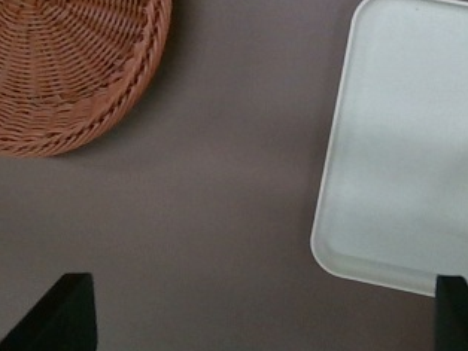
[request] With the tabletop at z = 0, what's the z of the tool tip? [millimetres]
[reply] 358 mm
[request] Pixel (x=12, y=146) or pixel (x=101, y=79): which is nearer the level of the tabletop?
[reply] Pixel (x=101, y=79)
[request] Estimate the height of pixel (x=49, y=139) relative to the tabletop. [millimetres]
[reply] 55 mm
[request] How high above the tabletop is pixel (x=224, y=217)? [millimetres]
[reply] 0 mm
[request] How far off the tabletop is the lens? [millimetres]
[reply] 508 mm
